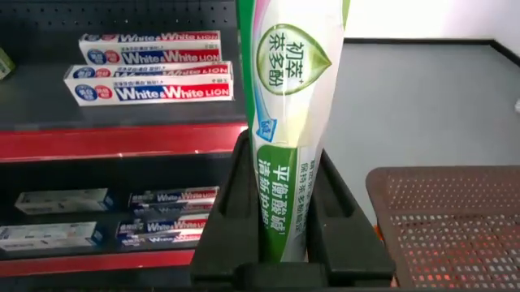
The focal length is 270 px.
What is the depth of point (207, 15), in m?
0.515
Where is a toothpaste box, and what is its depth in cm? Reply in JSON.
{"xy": [188, 47], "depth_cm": 41.9}
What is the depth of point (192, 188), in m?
0.690
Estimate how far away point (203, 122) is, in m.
0.358
